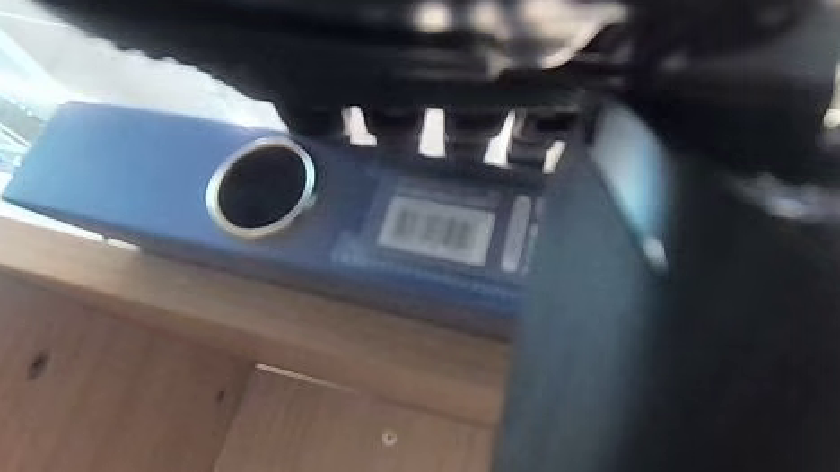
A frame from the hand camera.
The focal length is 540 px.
<question>Does the white paper label at pixel 442,227 stretch wider than 1 inch? Return a boolean.</question>
<answer>False</answer>
